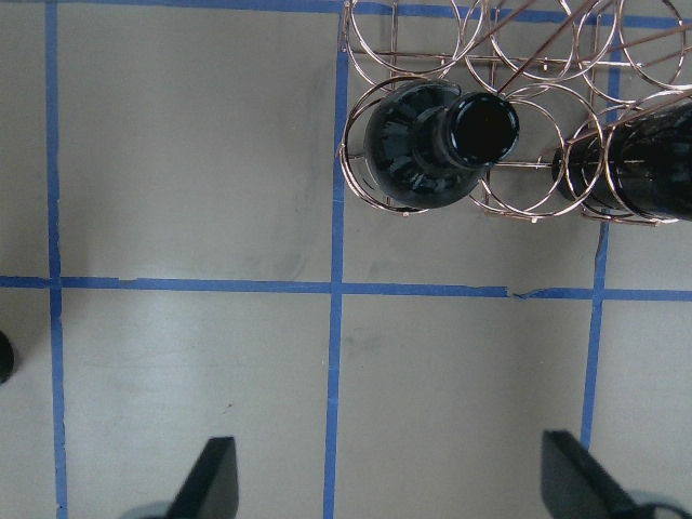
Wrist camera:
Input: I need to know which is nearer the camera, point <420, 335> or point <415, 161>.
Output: Point <415, 161>.
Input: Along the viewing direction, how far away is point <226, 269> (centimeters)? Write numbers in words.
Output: Forty-four centimetres.
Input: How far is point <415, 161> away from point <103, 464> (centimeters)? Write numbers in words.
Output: Forty centimetres.
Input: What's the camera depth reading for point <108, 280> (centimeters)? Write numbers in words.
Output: Forty-four centimetres.
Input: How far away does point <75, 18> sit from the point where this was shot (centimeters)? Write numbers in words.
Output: Forty-one centimetres.
